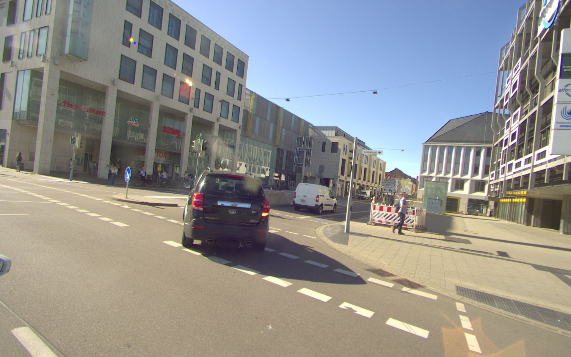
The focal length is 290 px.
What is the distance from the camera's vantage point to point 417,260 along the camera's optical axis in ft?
25.7

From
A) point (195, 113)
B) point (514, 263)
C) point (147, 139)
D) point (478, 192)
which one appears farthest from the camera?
point (478, 192)

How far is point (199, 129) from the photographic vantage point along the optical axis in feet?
147

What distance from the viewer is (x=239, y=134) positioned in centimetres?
4813

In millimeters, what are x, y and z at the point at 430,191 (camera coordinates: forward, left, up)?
(39510, -19380, -645)

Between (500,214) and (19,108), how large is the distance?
196 feet

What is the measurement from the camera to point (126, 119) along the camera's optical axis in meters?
35.2

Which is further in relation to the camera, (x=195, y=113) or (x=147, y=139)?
(x=195, y=113)

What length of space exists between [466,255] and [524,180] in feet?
52.7

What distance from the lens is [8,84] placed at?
28.8 metres

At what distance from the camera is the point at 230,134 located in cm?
5111

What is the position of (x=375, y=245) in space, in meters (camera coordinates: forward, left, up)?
(9.53, -2.87, -1.85)

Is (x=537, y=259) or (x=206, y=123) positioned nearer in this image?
(x=537, y=259)

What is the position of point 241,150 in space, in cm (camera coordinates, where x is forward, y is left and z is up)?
(5403, 830, 639)

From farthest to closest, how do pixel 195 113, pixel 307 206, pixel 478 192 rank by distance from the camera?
pixel 478 192 > pixel 195 113 > pixel 307 206

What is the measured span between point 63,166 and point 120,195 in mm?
23938

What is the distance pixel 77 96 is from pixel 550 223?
50101 millimetres

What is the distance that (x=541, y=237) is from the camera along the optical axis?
1938 centimetres

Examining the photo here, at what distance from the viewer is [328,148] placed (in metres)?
71.9

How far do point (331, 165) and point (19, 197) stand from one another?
212ft

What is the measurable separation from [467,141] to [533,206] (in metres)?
30.9

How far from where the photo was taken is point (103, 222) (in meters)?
7.67

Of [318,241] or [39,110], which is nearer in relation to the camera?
[318,241]
